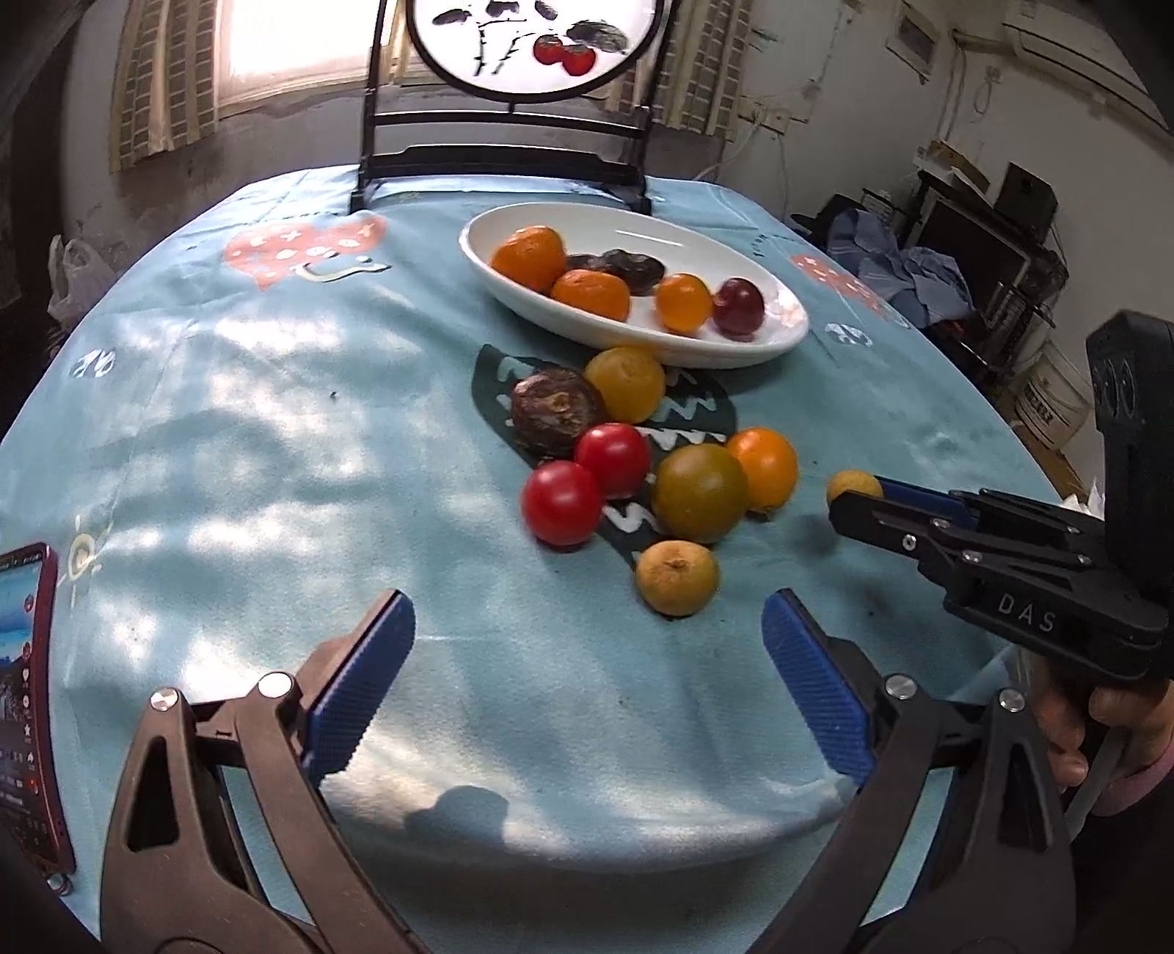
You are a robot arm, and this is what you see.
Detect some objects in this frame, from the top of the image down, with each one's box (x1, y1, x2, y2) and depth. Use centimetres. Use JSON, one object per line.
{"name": "blue cloth", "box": [0, 168, 1052, 954], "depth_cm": 17.8}
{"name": "white oval plate", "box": [459, 203, 809, 368], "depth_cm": 37.0}
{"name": "blue cloth", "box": [828, 209, 973, 329], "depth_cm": 86.7}
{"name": "orange fruit", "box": [490, 226, 566, 294], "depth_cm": 24.1}
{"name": "black dried fruit", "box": [599, 249, 666, 296], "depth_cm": 29.5}
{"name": "orange fruit", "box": [551, 269, 631, 322], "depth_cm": 22.9}
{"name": "orange fruit", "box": [655, 274, 713, 335], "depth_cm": 25.8}
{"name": "dark red fruit", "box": [713, 278, 765, 339], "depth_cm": 27.4}
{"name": "black dried fruit", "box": [511, 368, 606, 458], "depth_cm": 19.1}
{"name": "red tomato", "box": [575, 423, 652, 499], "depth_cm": 17.4}
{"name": "orange fruit", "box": [726, 427, 799, 514], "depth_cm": 18.3}
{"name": "green-brown round fruit", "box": [652, 443, 750, 544], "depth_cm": 16.1}
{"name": "red tomato", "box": [519, 461, 605, 547], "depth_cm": 15.6}

